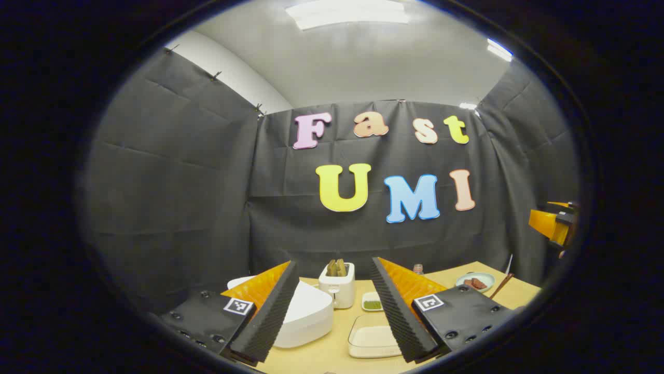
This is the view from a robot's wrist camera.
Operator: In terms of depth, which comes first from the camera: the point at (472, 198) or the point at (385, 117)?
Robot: The point at (472, 198)
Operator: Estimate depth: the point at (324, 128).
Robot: 122.7 centimetres
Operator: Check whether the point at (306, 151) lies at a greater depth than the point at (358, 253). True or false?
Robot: True
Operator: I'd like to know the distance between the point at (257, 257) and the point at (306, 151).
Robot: 97.9 centimetres
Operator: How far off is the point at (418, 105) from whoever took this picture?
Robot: 107.3 centimetres
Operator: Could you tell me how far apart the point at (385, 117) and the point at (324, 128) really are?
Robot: 48.7 centimetres
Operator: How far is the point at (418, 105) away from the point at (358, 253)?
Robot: 136.3 centimetres
